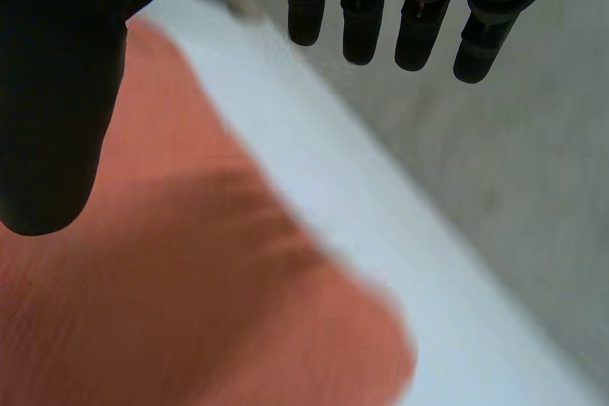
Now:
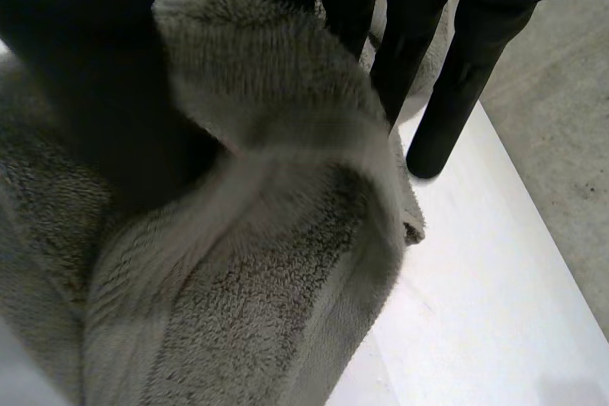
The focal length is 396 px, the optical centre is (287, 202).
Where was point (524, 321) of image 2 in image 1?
[470, 373]
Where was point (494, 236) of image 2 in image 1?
[413, 278]
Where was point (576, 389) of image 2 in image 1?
out of view
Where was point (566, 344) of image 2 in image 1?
[519, 372]
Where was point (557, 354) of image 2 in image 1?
[514, 393]
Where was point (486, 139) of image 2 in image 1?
[383, 162]
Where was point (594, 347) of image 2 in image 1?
[545, 354]
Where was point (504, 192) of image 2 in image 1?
[414, 216]
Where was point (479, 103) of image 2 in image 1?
[368, 125]
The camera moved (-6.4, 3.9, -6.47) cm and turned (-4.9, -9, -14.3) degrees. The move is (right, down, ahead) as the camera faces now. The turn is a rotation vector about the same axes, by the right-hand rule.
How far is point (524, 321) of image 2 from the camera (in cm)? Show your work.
Match in image 1: (470, 373)
Lens distortion: small
Without the rotation = (470, 373) rotated by (4.9, 9, 14.3) degrees = (494, 395)
Disparity in y = 395 - 321 = 74 px
Pixels from centre = 395 - 202 = 193 px
Depth = (focal length × move down - pixels from centre × move ahead) / disparity = (396 × 3.9 - 193 × (-6.47)) / 74 = (1544.4 - (-1248.71)) / 74 = 2793.11 / 74 = 37.7 cm
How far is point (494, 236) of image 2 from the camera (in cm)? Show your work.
Match in image 1: (413, 278)
Lens distortion: small
Without the rotation = (413, 278) rotated by (4.9, 9, 14.3) degrees = (462, 285)
Disparity in y = 285 - 236 = 49 px
Pixels from centre = 285 - 202 = 83 px
Depth = (focal length × move down - pixels from centre × move ahead) / disparity = (396 × 3.9 - 83 × (-6.47)) / 49 = (1544.4 - (-537.01)) / 49 = 2081.41 / 49 = 42.5 cm
